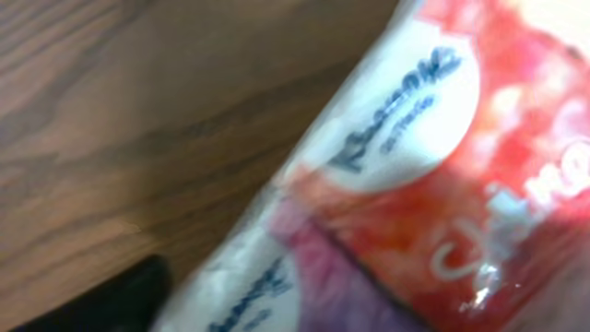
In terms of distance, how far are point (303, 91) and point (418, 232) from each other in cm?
7.0

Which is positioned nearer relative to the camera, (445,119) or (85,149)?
(445,119)

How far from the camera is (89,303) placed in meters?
0.070

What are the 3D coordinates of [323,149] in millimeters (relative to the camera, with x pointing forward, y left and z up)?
(117, -10, 6)

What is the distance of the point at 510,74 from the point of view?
10.3cm

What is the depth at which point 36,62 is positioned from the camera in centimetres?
14.7

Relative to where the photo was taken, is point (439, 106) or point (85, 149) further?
point (85, 149)

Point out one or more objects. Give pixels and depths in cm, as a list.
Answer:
- tissue packet (406, 166): 11.1 cm

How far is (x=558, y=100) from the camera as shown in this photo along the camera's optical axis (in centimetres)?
10.0

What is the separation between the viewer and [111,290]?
3.00 inches

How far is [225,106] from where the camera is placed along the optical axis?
4.99 inches

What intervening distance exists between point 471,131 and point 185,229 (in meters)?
0.124

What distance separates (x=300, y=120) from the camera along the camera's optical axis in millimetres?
120

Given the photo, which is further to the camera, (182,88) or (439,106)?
(182,88)

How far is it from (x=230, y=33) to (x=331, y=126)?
58mm

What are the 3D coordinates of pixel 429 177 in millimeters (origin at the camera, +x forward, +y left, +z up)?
(111, -49, -4)

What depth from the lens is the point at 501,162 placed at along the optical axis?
0.350 ft
